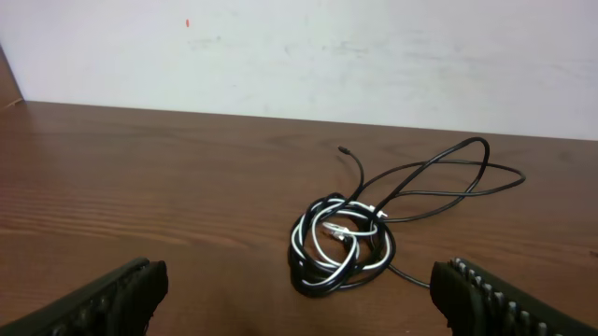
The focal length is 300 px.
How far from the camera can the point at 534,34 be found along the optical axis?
51.7 centimetres

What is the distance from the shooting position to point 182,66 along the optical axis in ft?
1.83

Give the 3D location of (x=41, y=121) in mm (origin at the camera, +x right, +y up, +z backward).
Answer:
(-462, 83, -534)

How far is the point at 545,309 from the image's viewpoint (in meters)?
0.06

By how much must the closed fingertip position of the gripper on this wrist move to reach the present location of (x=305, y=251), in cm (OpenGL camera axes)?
(0.5, -4.7, -20.0)

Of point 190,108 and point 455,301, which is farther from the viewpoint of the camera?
point 190,108

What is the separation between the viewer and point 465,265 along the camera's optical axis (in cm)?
8.7

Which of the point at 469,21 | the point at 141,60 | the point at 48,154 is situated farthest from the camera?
the point at 141,60

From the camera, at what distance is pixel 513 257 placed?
0.34 m

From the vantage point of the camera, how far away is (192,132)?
21.20 inches

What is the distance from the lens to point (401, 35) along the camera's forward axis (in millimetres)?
522

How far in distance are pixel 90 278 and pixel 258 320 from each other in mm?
162

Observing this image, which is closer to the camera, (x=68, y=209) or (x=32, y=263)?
(x=32, y=263)

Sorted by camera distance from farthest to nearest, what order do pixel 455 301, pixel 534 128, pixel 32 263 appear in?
pixel 534 128
pixel 32 263
pixel 455 301

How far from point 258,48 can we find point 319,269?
1.357ft

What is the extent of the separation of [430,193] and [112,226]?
0.40m

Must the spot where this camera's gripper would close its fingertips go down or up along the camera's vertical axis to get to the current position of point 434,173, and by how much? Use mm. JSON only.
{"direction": "up", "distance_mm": 26}

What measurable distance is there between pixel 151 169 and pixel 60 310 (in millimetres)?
407

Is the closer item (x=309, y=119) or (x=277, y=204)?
(x=277, y=204)

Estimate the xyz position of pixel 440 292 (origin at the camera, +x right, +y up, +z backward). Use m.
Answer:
(0.047, -0.042, -0.101)

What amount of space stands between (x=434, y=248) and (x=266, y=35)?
0.43m

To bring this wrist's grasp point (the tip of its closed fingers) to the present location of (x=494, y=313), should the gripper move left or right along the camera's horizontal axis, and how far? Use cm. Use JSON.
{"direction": "right", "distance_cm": 4.8}

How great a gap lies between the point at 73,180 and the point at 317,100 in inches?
16.14

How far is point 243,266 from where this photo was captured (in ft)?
0.98

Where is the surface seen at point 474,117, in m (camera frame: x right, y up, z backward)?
(0.343, 0.102, -0.597)

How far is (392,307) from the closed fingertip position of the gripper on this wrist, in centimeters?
21.7

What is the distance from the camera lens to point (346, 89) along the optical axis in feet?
1.88
